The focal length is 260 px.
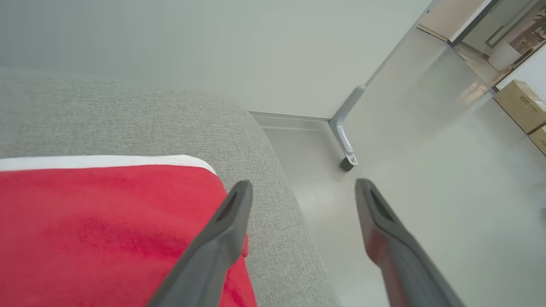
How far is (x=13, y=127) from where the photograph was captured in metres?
0.204

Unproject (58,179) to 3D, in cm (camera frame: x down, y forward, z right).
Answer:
(1.5, 15.6, -12.5)

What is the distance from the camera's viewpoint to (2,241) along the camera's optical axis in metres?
0.128

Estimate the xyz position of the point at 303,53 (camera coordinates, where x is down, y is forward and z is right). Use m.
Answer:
(-0.259, 0.684, 0.081)

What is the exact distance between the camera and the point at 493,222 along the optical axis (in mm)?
1201

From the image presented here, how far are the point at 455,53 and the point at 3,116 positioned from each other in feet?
12.985

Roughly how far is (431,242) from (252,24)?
98.5 cm

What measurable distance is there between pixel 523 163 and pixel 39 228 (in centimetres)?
272.1

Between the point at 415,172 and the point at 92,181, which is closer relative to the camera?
the point at 92,181

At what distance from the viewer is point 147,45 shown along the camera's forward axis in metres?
0.554

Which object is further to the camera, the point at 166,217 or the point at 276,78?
the point at 276,78

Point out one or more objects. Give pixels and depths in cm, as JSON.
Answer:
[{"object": "pale floor", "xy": [430, 152], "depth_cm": 136.5}, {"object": "red cloth", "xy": [88, 251], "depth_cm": 13.7}]

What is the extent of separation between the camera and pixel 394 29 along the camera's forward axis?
0.695m

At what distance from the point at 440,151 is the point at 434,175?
0.842 feet

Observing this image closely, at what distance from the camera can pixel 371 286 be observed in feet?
2.281

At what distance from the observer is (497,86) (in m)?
2.675

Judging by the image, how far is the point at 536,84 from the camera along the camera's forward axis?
2.461 m

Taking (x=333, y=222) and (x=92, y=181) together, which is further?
(x=333, y=222)
